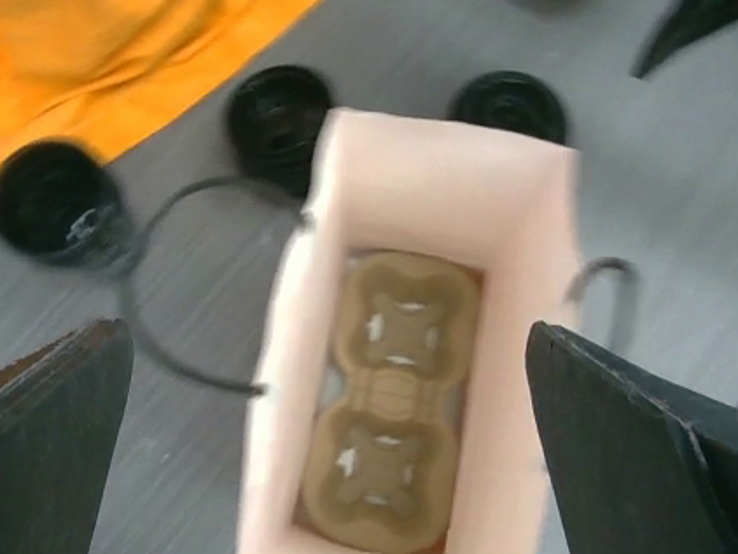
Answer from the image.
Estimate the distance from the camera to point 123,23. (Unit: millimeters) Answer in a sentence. From where the picture was taken, point 123,23 is about 515 mm away.
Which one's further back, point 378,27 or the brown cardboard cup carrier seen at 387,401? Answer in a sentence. Between the brown cardboard cup carrier seen at 387,401 and point 378,27, the one that lies farther from the camera is point 378,27.
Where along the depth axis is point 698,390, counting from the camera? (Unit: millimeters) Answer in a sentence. From where the picture was taken, point 698,390 is about 548 mm away.
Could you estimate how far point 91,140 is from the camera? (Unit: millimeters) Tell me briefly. Point 91,140 is at a depth of 597 mm.
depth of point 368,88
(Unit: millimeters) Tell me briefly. Point 368,88 is at a depth of 615 mm.
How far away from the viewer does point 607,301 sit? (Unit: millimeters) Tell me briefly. The range from the camera to point 607,301 is 565 mm.
